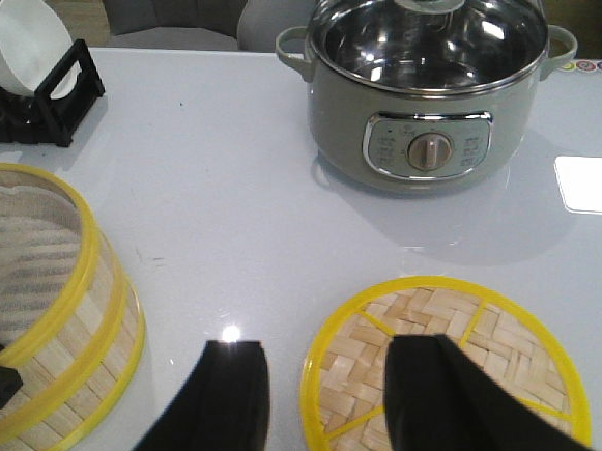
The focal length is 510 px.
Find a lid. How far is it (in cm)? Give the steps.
Location: (483, 46)
Opposite edges: (312, 47), (546, 47)
Apparent size = 546 − 312 = 234 px
Real size ≈ 22.1 cm
Distance = focal length × real size ÷ apparent size = 510 × 22.1 ÷ 234 = 48.2 cm
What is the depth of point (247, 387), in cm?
8.7
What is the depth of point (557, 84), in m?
0.700
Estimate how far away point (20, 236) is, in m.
0.418
